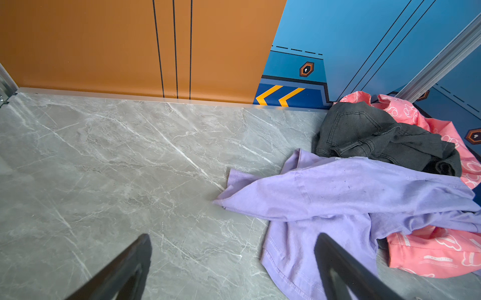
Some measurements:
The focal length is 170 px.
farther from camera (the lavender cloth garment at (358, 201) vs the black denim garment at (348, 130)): The black denim garment.
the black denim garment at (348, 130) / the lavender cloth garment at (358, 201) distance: 228 millimeters.
